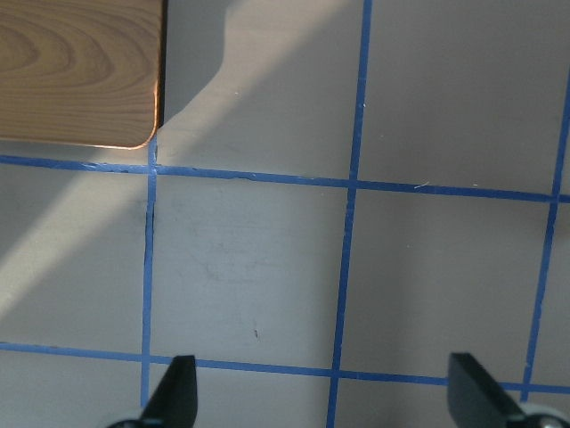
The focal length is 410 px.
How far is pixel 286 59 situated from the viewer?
1.561 ft

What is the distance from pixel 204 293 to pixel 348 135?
0.26 metres

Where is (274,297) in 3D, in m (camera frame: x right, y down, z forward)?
(-0.018, 0.104, 0.509)

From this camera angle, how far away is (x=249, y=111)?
0.48 m

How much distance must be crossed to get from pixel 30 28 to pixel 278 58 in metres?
0.29

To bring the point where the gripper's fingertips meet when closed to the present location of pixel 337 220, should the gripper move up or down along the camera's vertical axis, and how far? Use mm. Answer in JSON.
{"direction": "up", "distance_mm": 49}

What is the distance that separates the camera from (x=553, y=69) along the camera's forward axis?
47.2cm

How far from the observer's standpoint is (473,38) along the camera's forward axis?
470 millimetres

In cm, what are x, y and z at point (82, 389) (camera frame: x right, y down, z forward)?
(-26.5, 22.6, 52.8)

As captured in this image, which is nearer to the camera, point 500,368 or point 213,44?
point 213,44

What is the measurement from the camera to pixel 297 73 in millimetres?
478

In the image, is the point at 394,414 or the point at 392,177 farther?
the point at 394,414

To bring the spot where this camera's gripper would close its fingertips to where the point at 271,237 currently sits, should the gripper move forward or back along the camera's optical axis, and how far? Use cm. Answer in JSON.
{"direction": "forward", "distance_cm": 34.0}

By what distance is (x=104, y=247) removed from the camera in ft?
1.66

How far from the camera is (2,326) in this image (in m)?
0.52

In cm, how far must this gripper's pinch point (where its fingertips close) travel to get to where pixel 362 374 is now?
39.4

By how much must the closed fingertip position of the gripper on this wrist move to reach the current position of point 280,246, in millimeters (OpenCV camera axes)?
(-23, -18, 341)

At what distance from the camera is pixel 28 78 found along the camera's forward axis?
479 millimetres

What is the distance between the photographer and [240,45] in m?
0.47

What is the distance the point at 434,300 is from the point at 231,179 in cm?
28.8

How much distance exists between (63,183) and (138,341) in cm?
21.5

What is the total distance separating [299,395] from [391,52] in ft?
1.42

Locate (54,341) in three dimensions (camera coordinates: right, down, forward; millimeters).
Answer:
(-297, 163, 521)

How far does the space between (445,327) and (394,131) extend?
24.9cm

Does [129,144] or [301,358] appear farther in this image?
[301,358]
